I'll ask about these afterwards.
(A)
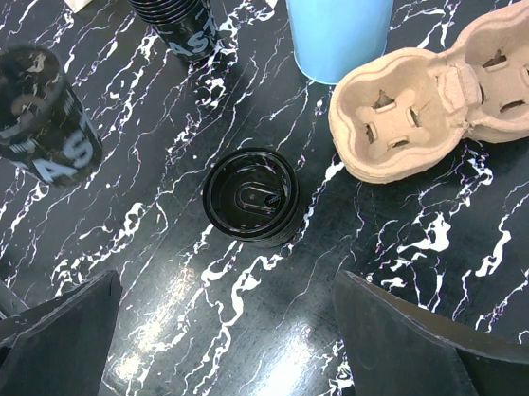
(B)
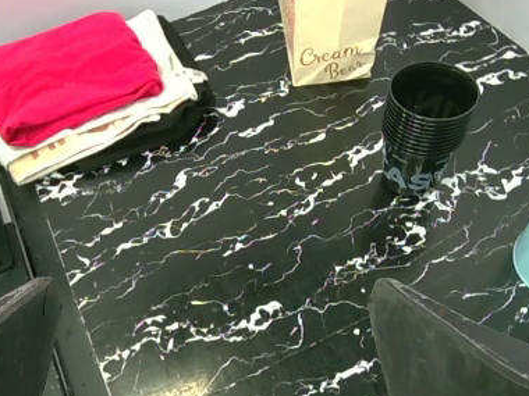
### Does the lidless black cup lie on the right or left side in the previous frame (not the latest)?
Left

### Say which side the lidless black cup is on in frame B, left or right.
Right

